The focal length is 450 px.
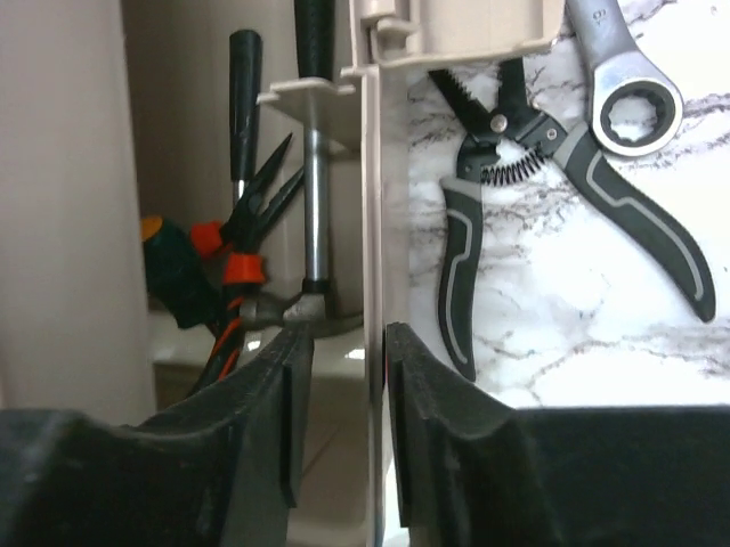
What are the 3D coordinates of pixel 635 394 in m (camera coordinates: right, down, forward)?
(0.129, 0.057, 0.213)

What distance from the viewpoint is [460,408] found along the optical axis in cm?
7.8

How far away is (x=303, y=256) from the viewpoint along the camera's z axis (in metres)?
0.251

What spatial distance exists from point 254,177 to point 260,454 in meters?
0.189

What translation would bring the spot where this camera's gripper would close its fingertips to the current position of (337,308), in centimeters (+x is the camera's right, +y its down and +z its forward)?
(-1.1, -0.2, 10.1)

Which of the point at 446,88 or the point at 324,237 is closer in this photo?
the point at 446,88

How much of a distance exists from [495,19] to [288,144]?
144 millimetres

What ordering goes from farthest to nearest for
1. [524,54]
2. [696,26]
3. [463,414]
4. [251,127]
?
[251,127]
[696,26]
[524,54]
[463,414]

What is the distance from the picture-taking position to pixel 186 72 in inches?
10.32

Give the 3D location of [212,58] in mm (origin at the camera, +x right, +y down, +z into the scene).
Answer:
(-90, -126, 257)

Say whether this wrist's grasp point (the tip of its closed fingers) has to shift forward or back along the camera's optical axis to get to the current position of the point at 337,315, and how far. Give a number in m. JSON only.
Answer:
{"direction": "forward", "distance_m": 0.100}

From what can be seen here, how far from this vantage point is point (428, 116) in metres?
0.229

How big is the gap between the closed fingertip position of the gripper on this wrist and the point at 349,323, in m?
0.096

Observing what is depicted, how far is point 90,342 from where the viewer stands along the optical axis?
0.144 m

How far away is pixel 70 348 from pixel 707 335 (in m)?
0.255

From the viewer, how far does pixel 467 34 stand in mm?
132

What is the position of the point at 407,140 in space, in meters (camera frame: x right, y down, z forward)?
(0.020, -0.067, 0.223)

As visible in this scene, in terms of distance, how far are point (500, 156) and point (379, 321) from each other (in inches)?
4.87

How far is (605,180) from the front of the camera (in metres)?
0.199

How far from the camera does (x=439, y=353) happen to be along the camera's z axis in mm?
241

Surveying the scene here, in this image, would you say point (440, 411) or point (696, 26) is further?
point (696, 26)

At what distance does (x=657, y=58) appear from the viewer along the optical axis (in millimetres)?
196

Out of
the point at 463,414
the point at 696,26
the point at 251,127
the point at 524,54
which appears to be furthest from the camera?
the point at 251,127

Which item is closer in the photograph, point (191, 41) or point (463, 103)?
point (463, 103)

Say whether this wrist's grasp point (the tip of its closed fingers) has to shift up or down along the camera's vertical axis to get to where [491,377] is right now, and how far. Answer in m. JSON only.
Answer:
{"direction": "down", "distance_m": 0.034}

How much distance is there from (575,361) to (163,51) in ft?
0.949

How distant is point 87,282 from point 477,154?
0.572 feet
